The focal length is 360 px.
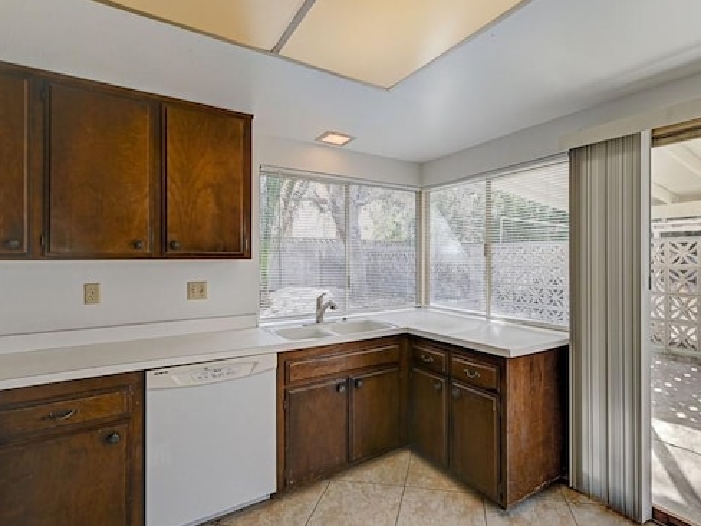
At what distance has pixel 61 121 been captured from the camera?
1.93 metres

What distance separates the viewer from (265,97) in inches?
82.9

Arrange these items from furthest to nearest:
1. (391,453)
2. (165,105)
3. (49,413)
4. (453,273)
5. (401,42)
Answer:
(453,273) > (391,453) > (165,105) > (49,413) > (401,42)

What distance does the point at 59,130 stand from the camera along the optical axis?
6.31 ft

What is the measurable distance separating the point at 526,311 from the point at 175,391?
2.26m

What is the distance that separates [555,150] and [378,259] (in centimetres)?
169

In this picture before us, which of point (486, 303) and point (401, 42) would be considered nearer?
point (401, 42)

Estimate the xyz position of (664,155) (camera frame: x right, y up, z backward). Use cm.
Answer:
(209, 71, -213)

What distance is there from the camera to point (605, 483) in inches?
73.2

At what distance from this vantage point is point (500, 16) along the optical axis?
1.20 metres

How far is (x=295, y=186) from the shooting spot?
2.93 m

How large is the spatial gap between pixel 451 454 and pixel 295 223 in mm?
1999

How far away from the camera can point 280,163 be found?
2803 mm

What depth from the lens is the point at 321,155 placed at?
2.96 meters

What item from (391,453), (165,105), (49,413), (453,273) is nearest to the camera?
(49,413)

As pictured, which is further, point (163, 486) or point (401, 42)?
point (163, 486)

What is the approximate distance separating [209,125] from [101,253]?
925 mm

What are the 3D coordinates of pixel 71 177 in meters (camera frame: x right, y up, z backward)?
(-1.35, 0.42, -1.95)

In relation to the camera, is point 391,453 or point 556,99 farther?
point 391,453

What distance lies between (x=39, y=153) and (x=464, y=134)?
8.13 ft

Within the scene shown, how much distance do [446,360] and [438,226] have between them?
1.51 m

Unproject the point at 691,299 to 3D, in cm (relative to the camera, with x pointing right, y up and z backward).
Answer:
(286, -31, -266)

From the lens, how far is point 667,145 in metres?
1.72
